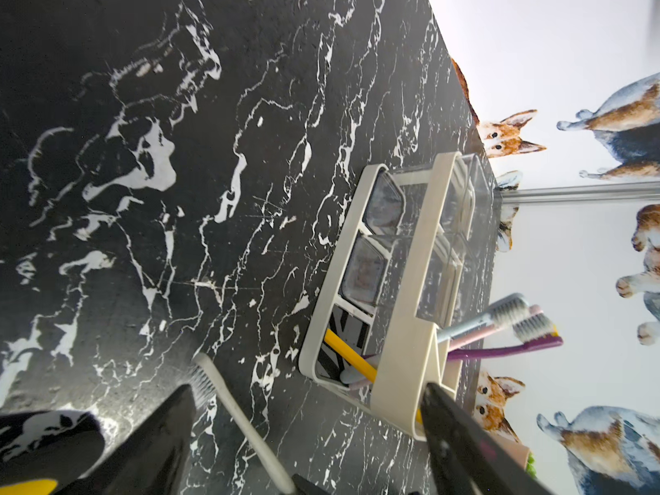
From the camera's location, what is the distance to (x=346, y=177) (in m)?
0.30

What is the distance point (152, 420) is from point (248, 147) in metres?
0.18

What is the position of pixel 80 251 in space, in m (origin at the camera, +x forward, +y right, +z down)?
(0.135, -0.130, 0.002)

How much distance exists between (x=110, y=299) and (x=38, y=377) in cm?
4.3

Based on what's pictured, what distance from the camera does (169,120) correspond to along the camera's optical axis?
0.16m

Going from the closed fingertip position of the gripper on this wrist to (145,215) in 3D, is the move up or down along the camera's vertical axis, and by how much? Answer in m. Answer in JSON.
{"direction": "up", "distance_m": 0.066}

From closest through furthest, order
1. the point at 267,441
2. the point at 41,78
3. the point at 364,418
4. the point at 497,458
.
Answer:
the point at 497,458
the point at 41,78
the point at 267,441
the point at 364,418

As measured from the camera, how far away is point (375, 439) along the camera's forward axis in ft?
1.24

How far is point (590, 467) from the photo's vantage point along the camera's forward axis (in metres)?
0.64

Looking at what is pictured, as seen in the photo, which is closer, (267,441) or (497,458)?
(497,458)

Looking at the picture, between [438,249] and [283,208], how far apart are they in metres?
0.14

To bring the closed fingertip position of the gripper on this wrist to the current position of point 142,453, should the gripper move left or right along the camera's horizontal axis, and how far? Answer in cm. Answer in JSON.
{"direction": "left", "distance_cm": 3.8}

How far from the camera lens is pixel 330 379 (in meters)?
0.27

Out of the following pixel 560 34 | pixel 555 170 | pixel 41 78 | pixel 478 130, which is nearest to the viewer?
pixel 41 78

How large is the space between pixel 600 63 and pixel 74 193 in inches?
29.29

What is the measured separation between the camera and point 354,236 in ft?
0.95

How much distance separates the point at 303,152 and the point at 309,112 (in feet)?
0.11

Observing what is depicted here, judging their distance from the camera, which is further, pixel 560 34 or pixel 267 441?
pixel 560 34

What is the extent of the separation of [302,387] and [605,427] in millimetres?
758

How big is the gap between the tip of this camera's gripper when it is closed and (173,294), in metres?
0.12

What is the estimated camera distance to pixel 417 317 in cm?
21.3

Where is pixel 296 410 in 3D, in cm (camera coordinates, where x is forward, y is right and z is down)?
(26.3, -3.2, 14.4)

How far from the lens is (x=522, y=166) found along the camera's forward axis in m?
0.77

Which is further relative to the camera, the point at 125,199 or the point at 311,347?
the point at 311,347

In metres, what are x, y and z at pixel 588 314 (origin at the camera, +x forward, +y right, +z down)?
(0.717, 0.618, 0.151)

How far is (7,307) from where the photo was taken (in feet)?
0.38

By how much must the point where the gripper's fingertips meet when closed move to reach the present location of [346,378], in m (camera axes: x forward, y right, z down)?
(0.183, 0.022, 0.073)
